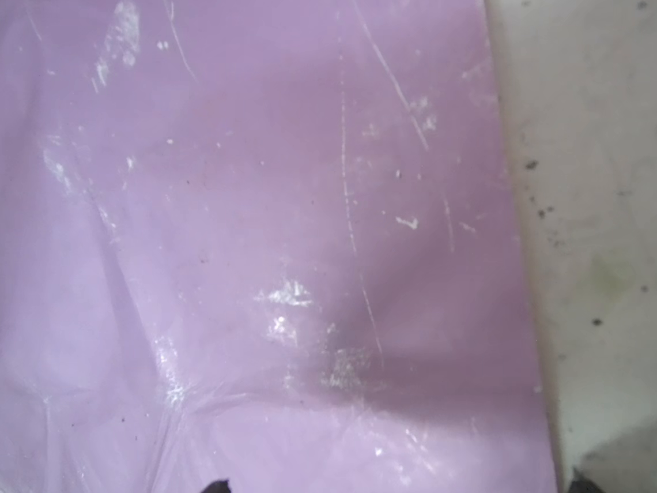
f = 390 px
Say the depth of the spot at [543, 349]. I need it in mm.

It's about 83 millimetres away.

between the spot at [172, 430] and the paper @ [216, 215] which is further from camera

That's the spot at [172, 430].

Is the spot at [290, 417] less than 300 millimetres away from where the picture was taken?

yes

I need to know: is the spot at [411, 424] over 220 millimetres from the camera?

no

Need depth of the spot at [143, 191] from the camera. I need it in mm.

The spot at [143, 191] sits about 142 millimetres away.

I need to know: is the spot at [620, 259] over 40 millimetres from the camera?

yes

